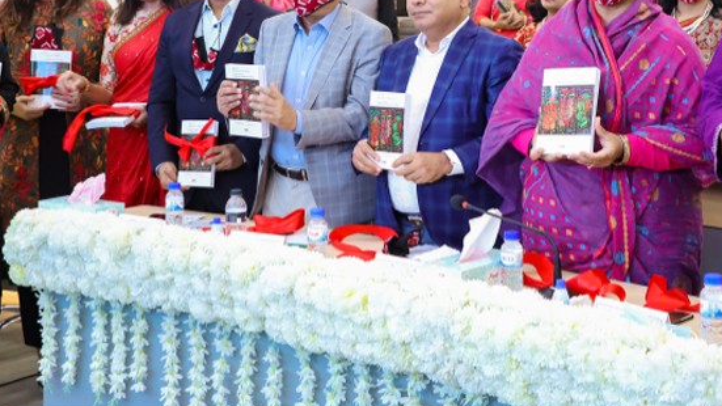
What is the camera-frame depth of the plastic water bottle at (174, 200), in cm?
301.6
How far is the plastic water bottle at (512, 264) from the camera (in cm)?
227.9
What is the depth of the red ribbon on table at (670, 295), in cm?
214.8
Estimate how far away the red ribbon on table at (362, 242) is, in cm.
277.9
